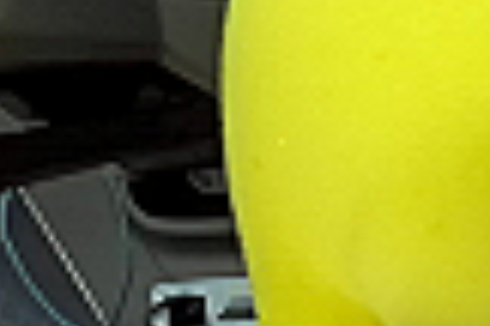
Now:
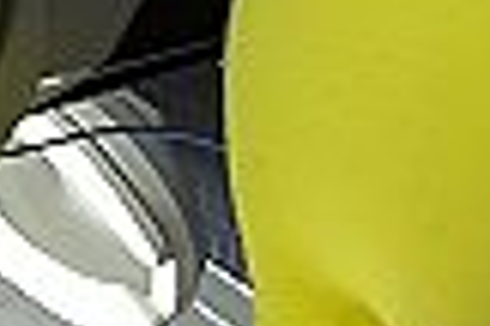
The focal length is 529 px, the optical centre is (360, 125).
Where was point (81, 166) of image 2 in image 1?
out of view
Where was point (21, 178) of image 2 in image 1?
out of view
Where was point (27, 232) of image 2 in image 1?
out of view
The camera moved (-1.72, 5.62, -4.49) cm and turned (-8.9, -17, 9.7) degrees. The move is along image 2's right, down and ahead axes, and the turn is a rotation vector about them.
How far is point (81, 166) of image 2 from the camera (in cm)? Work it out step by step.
In image 1: out of view, so can't triangulate
Estimated depth ≈ 64.5 cm
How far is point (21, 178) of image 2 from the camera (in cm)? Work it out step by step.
In image 1: out of view, so can't triangulate
Estimated depth ≈ 86.8 cm
